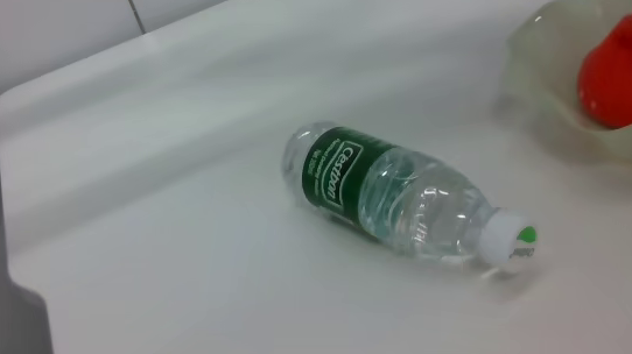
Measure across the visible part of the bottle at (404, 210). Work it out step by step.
True size ~ 6.1 cm
Edge pixels: (387, 244), (432, 157)
Apparent size = sqrt((432 - 387)**2 + (244 - 157)**2) = 98 px
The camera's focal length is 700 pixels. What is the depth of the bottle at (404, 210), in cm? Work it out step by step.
Depth = focal length * true size / apparent size = 700 * 6.1 / 98 = 43.6 cm
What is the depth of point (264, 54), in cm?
76.6
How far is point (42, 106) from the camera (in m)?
0.801
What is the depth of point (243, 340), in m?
0.428
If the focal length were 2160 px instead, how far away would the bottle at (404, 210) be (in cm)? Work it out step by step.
Depth = focal length * true size / apparent size = 2160 * 6.1 / 98 = 134.4 cm
